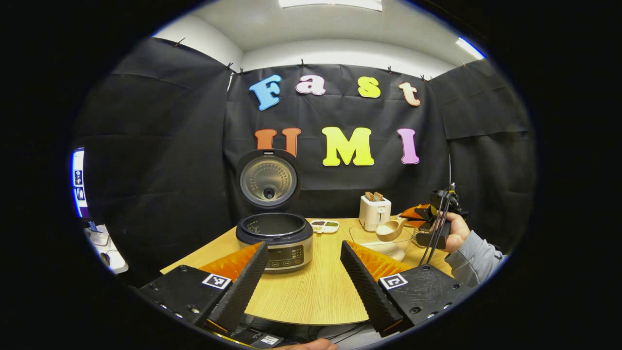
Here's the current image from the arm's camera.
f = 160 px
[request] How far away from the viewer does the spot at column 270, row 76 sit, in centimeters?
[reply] 99.5cm
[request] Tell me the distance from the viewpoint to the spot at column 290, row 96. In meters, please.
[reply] 0.987m
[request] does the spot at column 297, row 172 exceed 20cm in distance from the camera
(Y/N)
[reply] Y
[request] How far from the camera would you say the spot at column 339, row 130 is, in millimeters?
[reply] 965mm
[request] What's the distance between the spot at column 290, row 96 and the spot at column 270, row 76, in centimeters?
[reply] 33.6cm
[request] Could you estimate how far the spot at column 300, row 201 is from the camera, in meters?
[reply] 0.948m
